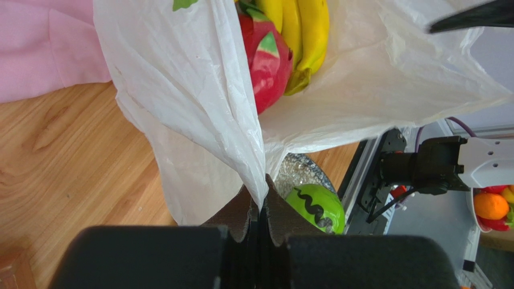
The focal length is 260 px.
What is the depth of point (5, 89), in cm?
21.2
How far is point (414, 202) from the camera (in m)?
0.584
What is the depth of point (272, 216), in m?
0.084
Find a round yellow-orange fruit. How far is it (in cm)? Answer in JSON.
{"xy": [490, 203], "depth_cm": 68.2}
